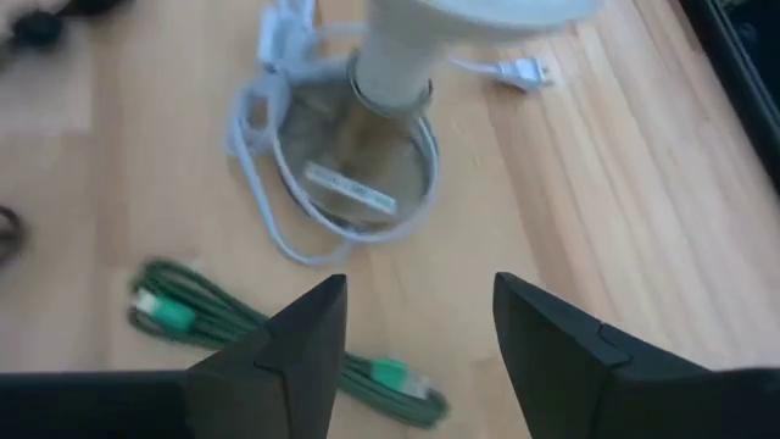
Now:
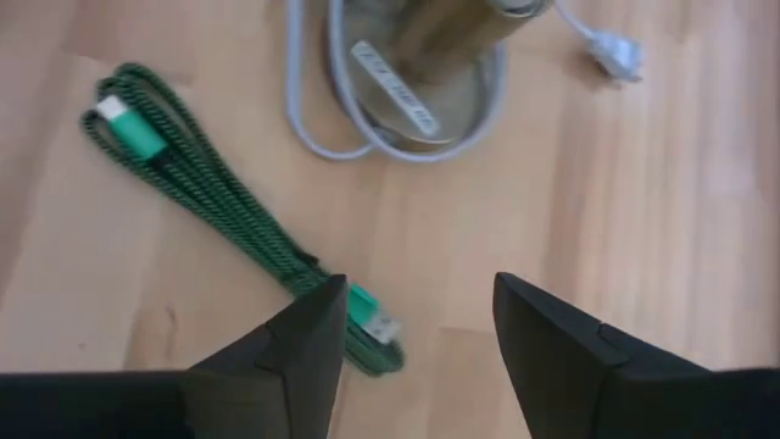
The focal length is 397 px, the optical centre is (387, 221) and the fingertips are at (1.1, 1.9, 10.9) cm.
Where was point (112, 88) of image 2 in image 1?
[141, 282]
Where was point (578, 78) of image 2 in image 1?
[498, 105]
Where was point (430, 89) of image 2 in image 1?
[377, 176]
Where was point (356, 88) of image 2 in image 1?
[317, 201]
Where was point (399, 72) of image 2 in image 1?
[346, 174]
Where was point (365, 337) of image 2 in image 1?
[404, 398]
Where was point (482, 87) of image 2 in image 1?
[421, 155]
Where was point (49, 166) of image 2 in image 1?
[115, 361]
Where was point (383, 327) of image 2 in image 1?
[417, 384]
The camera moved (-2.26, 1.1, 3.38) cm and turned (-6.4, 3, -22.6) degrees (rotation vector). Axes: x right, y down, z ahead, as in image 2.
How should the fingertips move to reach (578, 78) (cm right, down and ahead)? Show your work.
Match in image 1: (498, 105)
Lens distortion: small
With the camera's turn undone = (498, 105) rotated by (6.4, -3, 22.6) degrees = (525, 108)
Disparity in x = 525 - 578 = -53 px
Pixels from centre = 525 - 387 = 138 px
Depth = (focal length * move right - pixels from centre * move ahead) / disparity = (397 * (-2.26) - 138 * 3.38) / (-53) = (-897.22 - 466.44) / (-53) = -1363.66 / (-53) = 25.7 cm
Right of the camera ~ 12.5 cm
Down from the camera ~ -9.4 cm
From the fingertips = (right, down, depth) - fingertips = (12.5, -9.4, 25.7) - (1.1, 1.9, 10.9) = (11.4, -11.3, 14.8) cm
Is that point where the fingertips would close? no
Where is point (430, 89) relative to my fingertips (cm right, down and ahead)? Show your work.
Match in image 1: (377, 176)
Lens distortion: small
With the camera's turn undone = (377, 176) rotated by (6.4, -3, 22.6) degrees = (384, 127)
Disparity in x = 384 - 430 = -46 px
Pixels from centre = 384 - 387 = -3 px
Depth = (focal length * move right - pixels from centre * move ahead) / disparity = (397 * (-2.26) - (-3) * 3.38) / (-46) = (-897.22 - (-10.14)) / (-46) = -887.08 / (-46) = 19.3 cm
Right of the camera = (x - centre x) * depth / focal length = (430 - 387) * 19.3 / 397 = 2.1 cm
Down from the camera = (y - centre y) * depth / focal length = (89 - 221) * 19.3 / 397 = -6.4 cm
From the fingertips = (right, down, depth) - fingertips = (2.1, -6.4, 19.3) - (1.1, 1.9, 10.9) = (1.0, -8.3, 8.4) cm
Is that point where the fingertips would close? no
